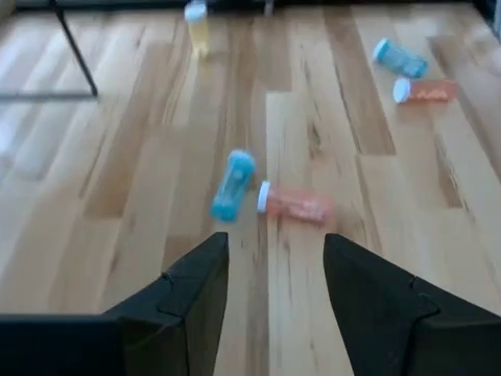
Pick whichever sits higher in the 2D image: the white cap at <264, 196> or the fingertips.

the white cap at <264, 196>

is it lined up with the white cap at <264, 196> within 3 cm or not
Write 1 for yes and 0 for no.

0

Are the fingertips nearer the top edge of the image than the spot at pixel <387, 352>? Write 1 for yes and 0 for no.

1

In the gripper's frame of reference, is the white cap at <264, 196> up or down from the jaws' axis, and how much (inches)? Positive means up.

-1.9

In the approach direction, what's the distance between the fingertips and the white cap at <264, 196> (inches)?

6.9

